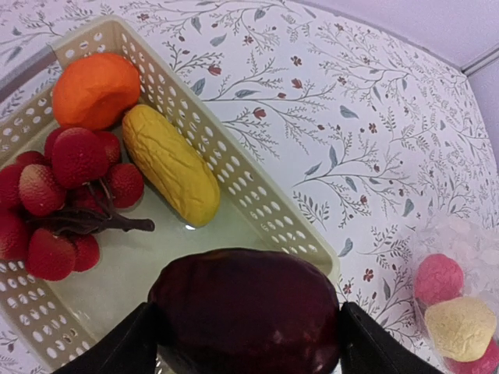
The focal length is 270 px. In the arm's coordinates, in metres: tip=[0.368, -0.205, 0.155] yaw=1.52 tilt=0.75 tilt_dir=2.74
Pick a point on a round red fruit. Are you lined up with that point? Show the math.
Round red fruit: at (80, 163)
Spot straight below the gripper: (247, 317)
Error right in the picture: about -0.089 m
Error up in the picture: about 0.076 m
Picture right, in the arm's axes = (cos(yaw), sin(yaw)) = (cos(1.52), sin(1.52)) = (0.051, 0.999)
Picture up, in the arm's axes = (-sin(yaw), cos(yaw)) = (-0.999, 0.051)
Move = error right * picture right + error up * picture up = -0.089 * (0.051, 0.999) + 0.076 * (-0.999, 0.051) = (-0.080, -0.085) m
New position = tip + move = (0.368, -0.205) + (-0.080, -0.085) = (0.288, -0.290) m
Length of the move = sqrt((-0.080)^2 + (-0.085)^2) = 0.117 m
Lined up (within 0.02 m)? 0.117 >= 0.02, so no
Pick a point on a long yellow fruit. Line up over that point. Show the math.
Long yellow fruit: at (160, 152)
Spot straight below the gripper: (247, 317)
Error right in the picture: about -0.040 m
Error up in the picture: about 0.103 m
Picture right, in the arm's axes = (cos(yaw), sin(yaw)) = (cos(1.52), sin(1.52)) = (0.051, 0.999)
Picture up, in the arm's axes = (-sin(yaw), cos(yaw)) = (-0.999, 0.051)
Move = error right * picture right + error up * picture up = -0.040 * (0.051, 0.999) + 0.103 * (-0.999, 0.051) = (-0.105, -0.035) m
New position = tip + move = (0.368, -0.205) + (-0.105, -0.035) = (0.263, -0.240) m
Length of the move = sqrt((-0.105)^2 + (-0.035)^2) = 0.111 m
Already lined up (within 0.02 m)? 0.111 >= 0.02, so no
